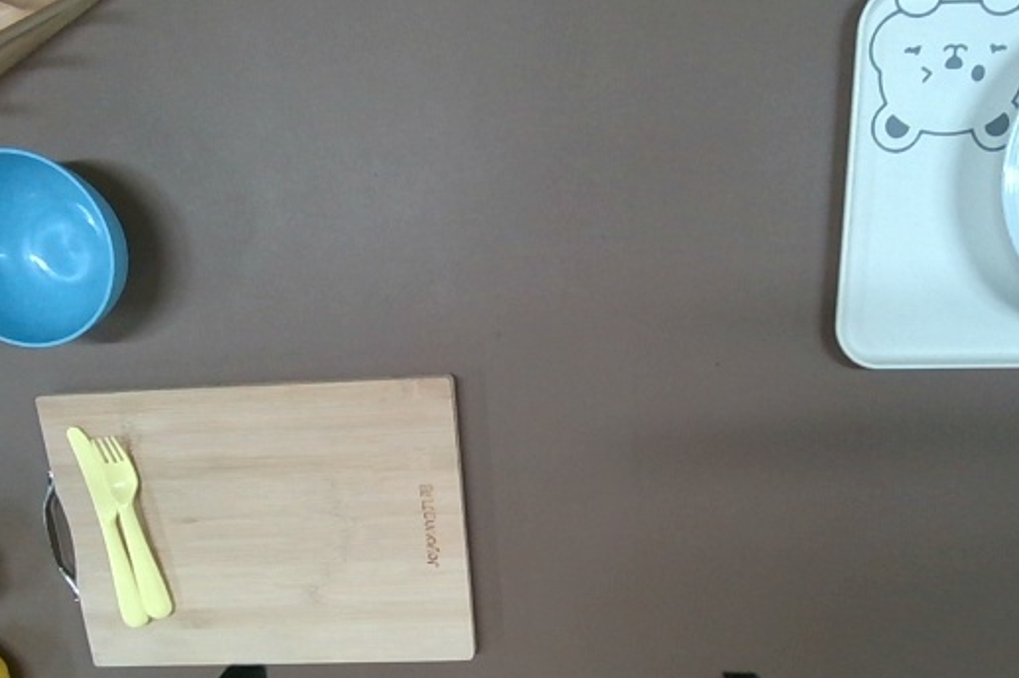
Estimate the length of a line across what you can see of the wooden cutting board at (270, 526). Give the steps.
Real size ≈ 32.3 cm
Endpoints: (73, 536), (463, 517)
Size in pixels = √((463 - 73)² + (536 - 517)²) = 390 px
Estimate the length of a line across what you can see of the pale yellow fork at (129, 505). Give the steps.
Real size ≈ 15.2 cm
Endpoints: (109, 438), (163, 615)
Size in pixels = √((163 - 109)² + (615 - 438)²) = 185 px
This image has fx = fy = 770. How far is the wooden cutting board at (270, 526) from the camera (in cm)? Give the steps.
Depth = focal length × real size / size in pixels = 770 × 32.3 / 390 = 63.8 cm
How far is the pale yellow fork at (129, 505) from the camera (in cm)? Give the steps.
Depth = focal length × real size / size in pixels = 770 × 15.2 / 185 = 63.3 cm
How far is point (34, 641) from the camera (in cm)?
66.2
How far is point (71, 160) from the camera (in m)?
0.564
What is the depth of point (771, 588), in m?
0.624
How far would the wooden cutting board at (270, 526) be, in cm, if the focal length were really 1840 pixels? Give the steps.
Depth = focal length × real size / size in pixels = 1840 × 32.3 / 390 = 152.4 cm
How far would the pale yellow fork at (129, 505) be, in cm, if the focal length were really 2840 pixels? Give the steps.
Depth = focal length × real size / size in pixels = 2840 × 15.2 / 185 = 233.3 cm
